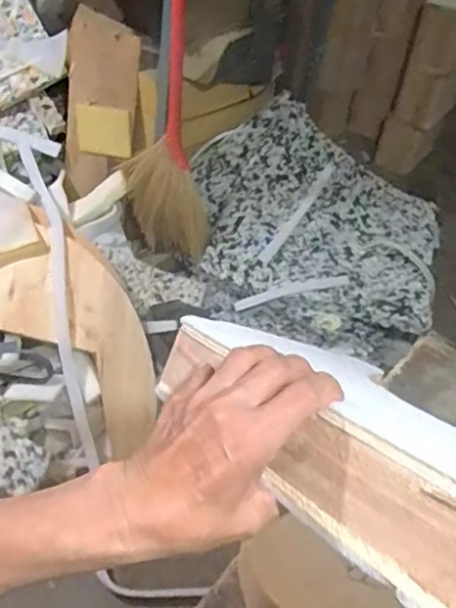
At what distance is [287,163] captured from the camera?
1.790 metres

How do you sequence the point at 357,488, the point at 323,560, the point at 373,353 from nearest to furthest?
the point at 357,488 → the point at 323,560 → the point at 373,353

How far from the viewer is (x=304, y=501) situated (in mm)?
343

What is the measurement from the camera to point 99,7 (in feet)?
5.239

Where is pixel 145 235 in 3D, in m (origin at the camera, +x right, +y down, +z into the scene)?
(-0.268, -0.222, 1.864)

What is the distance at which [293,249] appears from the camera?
1782 mm

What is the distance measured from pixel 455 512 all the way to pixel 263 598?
15.73 inches

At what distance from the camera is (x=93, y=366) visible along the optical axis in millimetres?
1618

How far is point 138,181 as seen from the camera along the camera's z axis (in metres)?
1.673

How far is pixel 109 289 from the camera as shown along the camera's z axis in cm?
166.1

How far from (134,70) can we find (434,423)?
1509mm

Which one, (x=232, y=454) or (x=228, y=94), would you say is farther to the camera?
(x=228, y=94)

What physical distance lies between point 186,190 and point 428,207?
874 millimetres

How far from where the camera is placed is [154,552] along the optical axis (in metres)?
0.328

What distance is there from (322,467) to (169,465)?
8.6cm

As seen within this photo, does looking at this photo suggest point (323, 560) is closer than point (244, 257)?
Yes

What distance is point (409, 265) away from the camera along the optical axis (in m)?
1.805

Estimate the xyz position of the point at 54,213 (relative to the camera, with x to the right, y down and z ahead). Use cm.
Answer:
(-57.9, -30.1, 190.9)

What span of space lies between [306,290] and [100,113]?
32.24 inches

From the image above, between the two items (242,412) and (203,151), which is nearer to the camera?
(242,412)

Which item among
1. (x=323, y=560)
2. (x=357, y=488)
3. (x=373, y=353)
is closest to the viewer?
(x=357, y=488)

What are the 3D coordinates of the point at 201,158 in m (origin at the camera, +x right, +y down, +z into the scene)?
(-0.083, -0.450, 1.760)

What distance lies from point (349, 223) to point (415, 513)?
164.1cm
